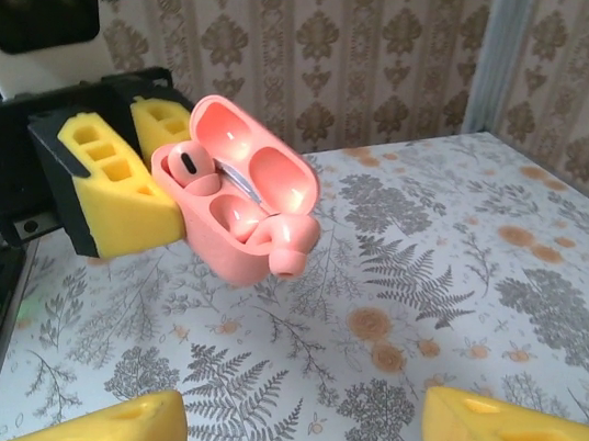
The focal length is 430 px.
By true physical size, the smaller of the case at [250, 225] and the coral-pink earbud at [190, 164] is the coral-pink earbud.
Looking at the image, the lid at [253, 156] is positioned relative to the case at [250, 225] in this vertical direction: up.
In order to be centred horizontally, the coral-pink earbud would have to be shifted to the right.
